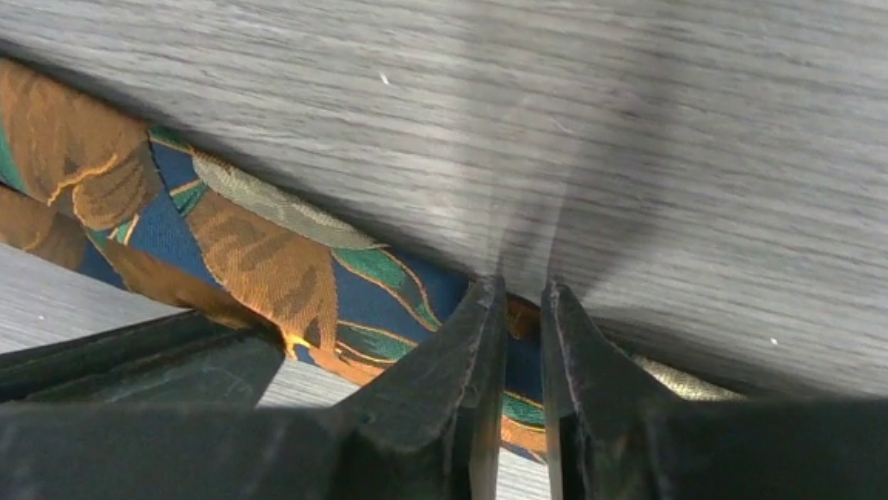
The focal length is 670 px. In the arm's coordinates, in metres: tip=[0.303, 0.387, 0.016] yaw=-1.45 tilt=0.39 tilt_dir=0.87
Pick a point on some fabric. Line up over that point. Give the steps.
Fabric: at (77, 182)
Spot straight below the gripper: (523, 285)
Gap right in the picture ≈ -0.102 m
Gap up in the picture ≈ 0.019 m
Picture right, in the arm's axes = (cos(yaw), sin(yaw)) = (cos(-1.45), sin(-1.45)) = (0.121, -0.993)
Picture up, in the arm's axes = (-sin(yaw), cos(yaw)) = (0.993, 0.121)
Move = gap right × picture right + gap up × picture up = -0.102 × (0.121, -0.993) + 0.019 × (0.993, 0.121) = (0.007, 0.104) m
Target = tip + move = (0.303, 0.387) + (0.007, 0.104) = (0.310, 0.491) m
Length of the move = √(0.007² + 0.104²) = 0.104 m
Lined up before moving (within 0.02 m)? 0.104 ≥ 0.02, so no
